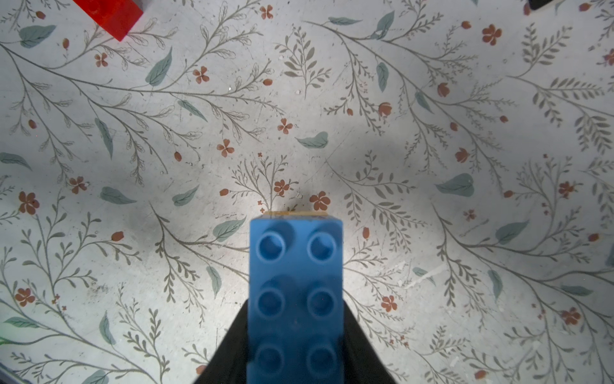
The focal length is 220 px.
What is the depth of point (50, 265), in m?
0.18
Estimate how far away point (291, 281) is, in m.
0.07
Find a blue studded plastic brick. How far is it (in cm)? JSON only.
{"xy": [295, 307], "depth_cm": 6.7}
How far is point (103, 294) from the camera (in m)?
0.18
